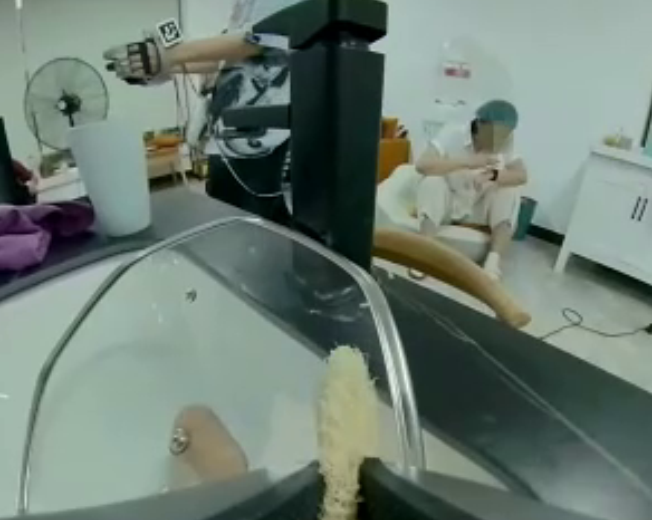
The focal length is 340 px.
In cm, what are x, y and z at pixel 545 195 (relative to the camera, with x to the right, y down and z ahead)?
(157.9, -50.2, 214.3)

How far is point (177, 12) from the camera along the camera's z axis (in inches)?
131.50

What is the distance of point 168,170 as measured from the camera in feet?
12.003

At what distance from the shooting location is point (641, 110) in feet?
4.941

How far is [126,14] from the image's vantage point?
304.1 cm

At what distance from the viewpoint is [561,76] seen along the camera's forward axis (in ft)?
5.985

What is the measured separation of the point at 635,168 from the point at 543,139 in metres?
0.839

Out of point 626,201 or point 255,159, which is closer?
point 255,159

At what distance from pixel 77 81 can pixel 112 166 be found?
3162mm

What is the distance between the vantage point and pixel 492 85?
2.156m

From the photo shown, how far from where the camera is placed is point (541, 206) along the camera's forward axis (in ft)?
7.193

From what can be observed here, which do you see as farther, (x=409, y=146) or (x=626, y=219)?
(x=409, y=146)

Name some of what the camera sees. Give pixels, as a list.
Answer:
- lid [152,358]

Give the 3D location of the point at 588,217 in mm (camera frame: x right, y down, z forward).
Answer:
(1458, -271, 1571)

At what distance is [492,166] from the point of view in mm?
1572

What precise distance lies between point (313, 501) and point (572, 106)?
2.639 meters

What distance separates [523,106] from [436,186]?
115.3 centimetres

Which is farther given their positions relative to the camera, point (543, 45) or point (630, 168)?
point (543, 45)
